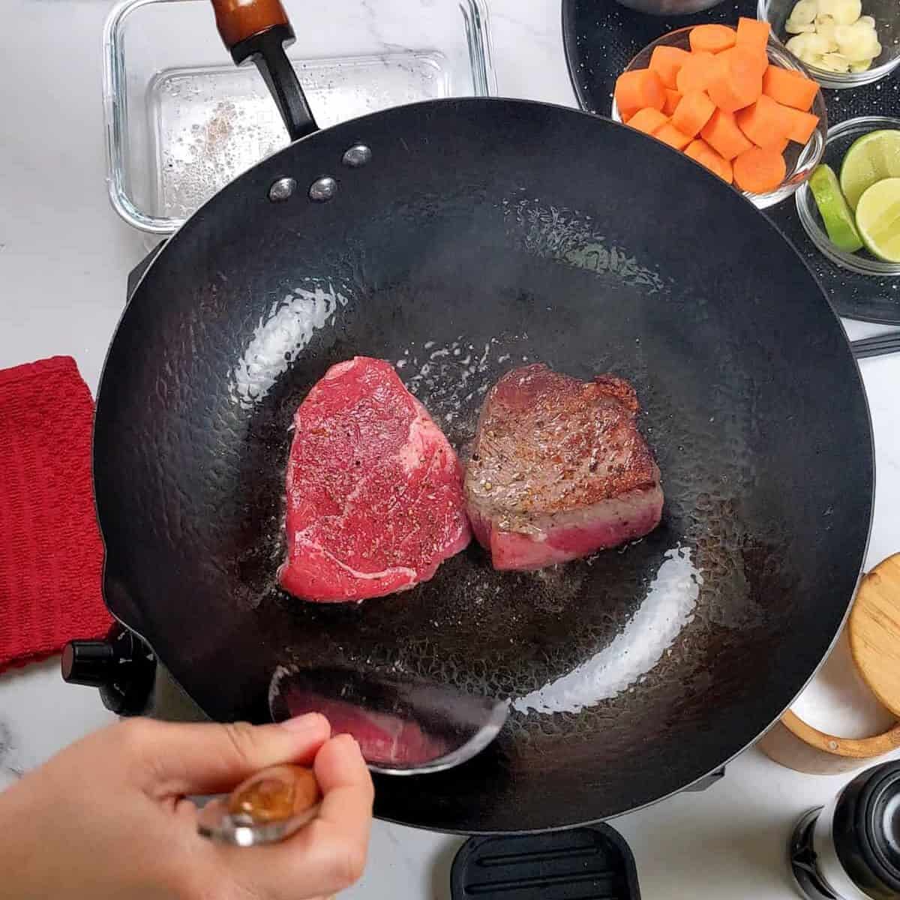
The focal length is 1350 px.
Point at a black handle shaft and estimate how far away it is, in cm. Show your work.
Location: (278, 76)
Edge pixels: (257, 33), (306, 135)
Span in pixels = √((306 − 257)² + (135 − 33)²) = 113 px
Actual span ≈ 4.8 cm
Depth = focal length × actual span ÷ span in pixels = 1350 × 4.8 ÷ 113 = 57.3 cm
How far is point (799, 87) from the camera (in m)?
0.674
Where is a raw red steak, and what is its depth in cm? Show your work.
Location: (368, 490)
Edge pixels: (363, 599), (372, 360)
Span in pixels = √((372 − 363)² + (599 − 360)²) = 239 px
Actual span ≈ 11.1 cm
Depth = focal length × actual span ÷ span in pixels = 1350 × 11.1 ÷ 239 = 62.7 cm
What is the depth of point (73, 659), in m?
0.545
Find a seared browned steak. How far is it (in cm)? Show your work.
Location: (559, 469)
Edge pixels: (523, 567), (598, 376)
Span in pixels = √((598 − 523)² + (567 − 376)²) = 205 px
Actual span ≈ 9.5 cm
Depth = focal length × actual span ÷ span in pixels = 1350 × 9.5 ÷ 205 = 62.6 cm
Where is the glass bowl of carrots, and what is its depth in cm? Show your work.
Location: (729, 106)
Edge pixels: (635, 55), (820, 154)
Span in pixels = √((820 − 635)² + (154 − 55)²) = 210 px
Actual span ≈ 10.5 cm
Depth = focal length × actual span ÷ span in pixels = 1350 × 10.5 ÷ 210 = 67.5 cm
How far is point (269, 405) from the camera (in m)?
0.643
